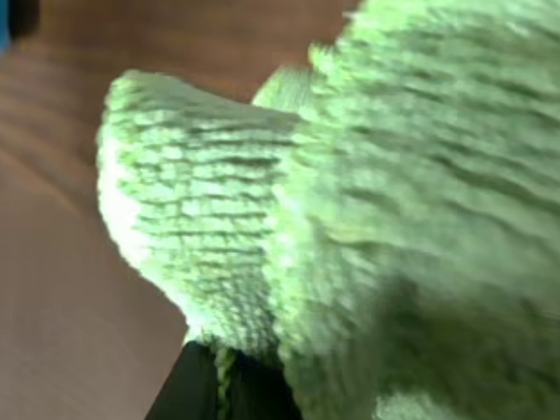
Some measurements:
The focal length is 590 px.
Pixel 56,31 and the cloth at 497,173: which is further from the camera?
Pixel 56,31
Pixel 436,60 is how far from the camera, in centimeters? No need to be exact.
11 cm
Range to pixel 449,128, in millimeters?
105 mm
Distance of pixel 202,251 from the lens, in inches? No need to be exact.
4 in
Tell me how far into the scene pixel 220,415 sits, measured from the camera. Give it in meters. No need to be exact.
0.08 m
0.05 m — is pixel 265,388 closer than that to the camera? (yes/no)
No
